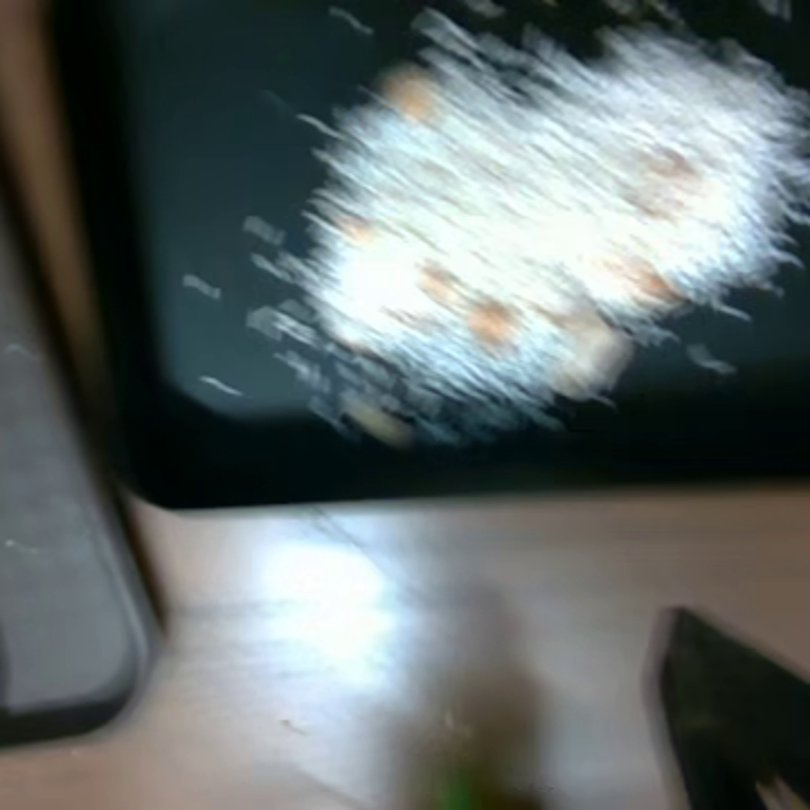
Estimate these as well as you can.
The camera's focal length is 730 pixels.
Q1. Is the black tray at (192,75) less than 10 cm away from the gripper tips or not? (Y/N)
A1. N

